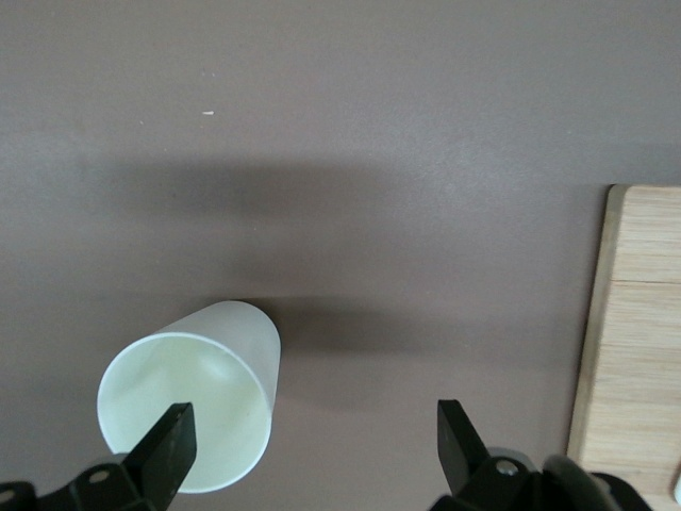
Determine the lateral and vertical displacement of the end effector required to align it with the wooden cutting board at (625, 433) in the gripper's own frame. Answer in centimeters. The gripper should go 17.9 centimeters right and 5.4 centimeters down.
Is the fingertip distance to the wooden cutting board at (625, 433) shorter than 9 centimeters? No
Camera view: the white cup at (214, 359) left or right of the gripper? From what I can see, left.
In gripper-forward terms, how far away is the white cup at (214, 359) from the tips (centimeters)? 9.1 centimeters along the approach axis.
